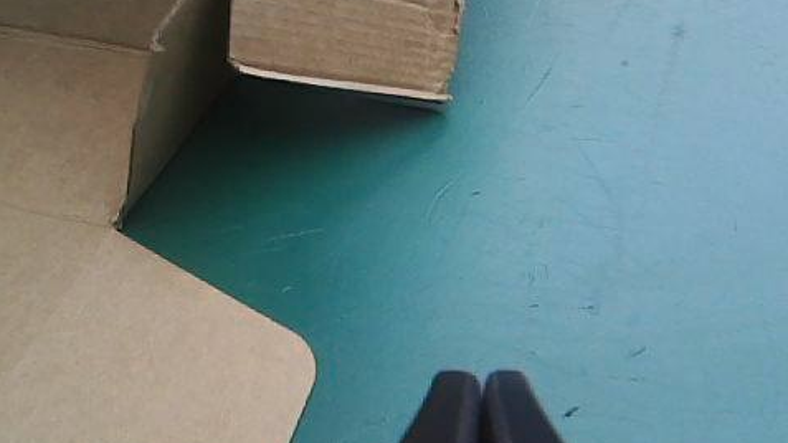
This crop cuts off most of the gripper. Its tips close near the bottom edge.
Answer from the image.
Would you say the lid at (91, 419) is left or right of the gripper? Left.
How much approach distance remains between the fingertips and the lid at (91, 419)? 5 inches.
